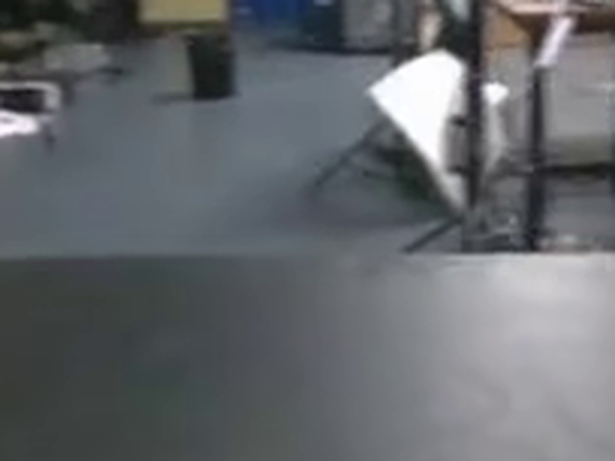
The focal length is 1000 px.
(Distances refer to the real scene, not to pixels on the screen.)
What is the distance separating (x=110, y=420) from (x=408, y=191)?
123.44 inches

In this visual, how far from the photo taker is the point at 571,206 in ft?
10.816

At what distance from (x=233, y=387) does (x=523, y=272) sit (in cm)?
22.1

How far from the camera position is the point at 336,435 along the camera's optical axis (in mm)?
465

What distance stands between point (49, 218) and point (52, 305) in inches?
117.88

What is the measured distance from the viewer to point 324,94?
5.326 m

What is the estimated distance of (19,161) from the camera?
14.116 ft

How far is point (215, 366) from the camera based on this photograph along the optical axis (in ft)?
1.759

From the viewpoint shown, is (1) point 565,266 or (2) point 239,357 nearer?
(2) point 239,357

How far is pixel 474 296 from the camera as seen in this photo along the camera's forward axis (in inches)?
23.75

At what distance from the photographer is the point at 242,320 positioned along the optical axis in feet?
1.932

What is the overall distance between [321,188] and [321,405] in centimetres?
319.9

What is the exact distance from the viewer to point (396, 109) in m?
3.267

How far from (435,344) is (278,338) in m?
0.089

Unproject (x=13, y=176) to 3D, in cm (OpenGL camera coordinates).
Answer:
(-120.6, 21.9, -408.8)

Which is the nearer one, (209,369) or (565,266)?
(209,369)

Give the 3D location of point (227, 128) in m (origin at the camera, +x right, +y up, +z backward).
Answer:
(-0.373, 0.473, -4.675)

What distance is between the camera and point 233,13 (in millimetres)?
7813

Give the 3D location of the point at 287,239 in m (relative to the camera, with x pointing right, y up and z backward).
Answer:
(-0.063, -0.032, -3.180)

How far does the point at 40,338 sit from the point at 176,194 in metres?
3.135
